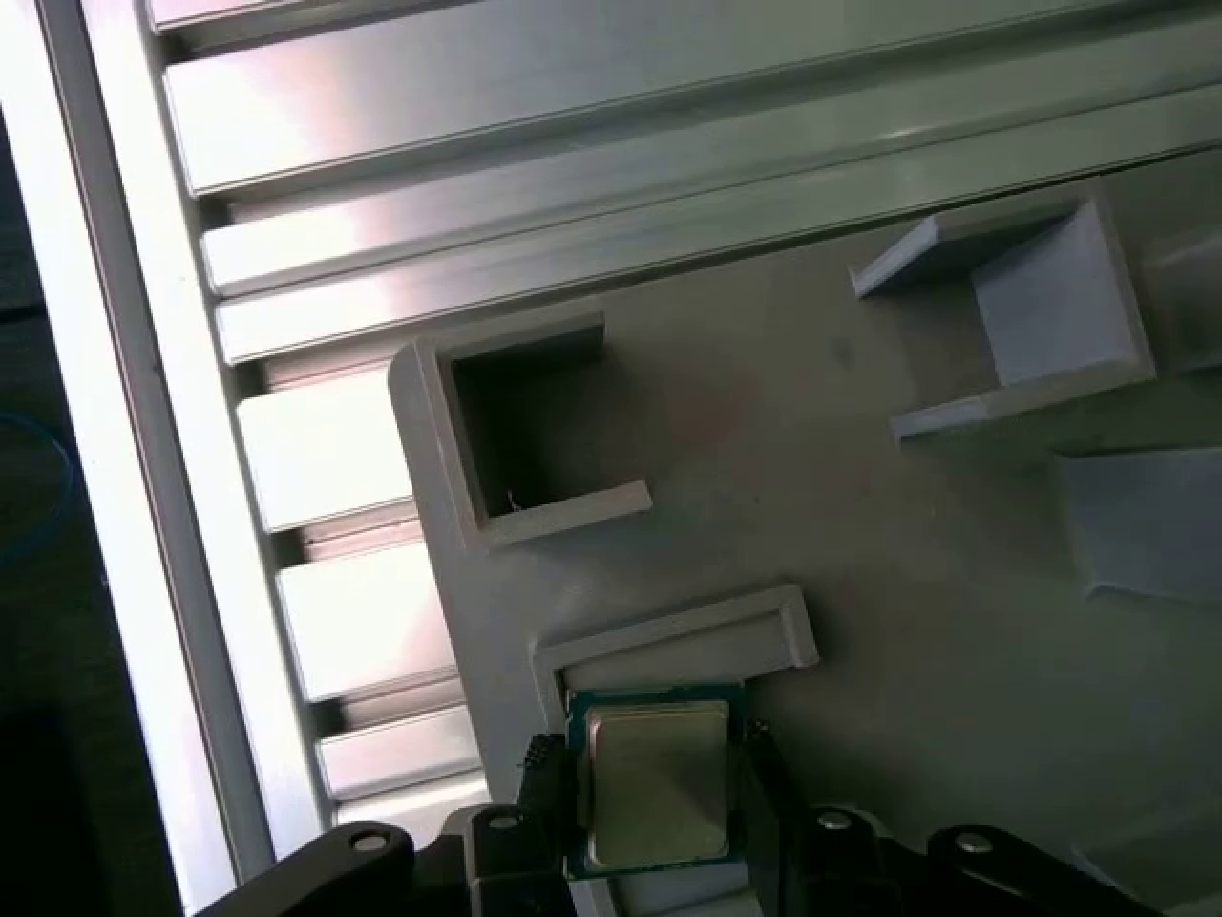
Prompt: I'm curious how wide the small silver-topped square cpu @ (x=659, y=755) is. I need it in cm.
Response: 2.7 cm

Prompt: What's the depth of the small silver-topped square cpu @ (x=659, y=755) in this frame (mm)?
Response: 145 mm

